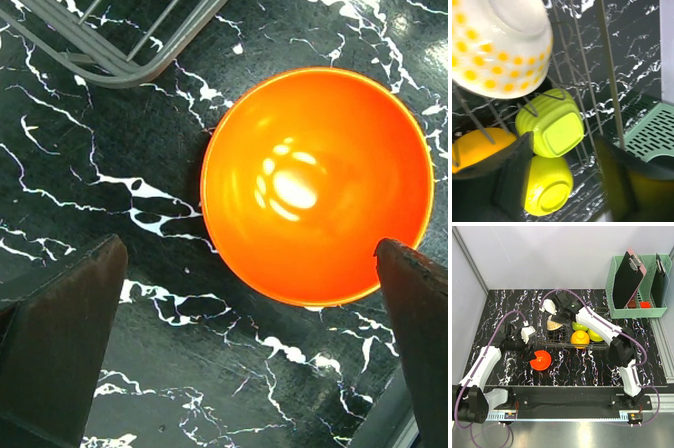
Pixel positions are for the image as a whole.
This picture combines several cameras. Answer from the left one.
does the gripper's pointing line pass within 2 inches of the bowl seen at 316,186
no

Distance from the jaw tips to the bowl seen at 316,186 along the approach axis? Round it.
about 3 inches

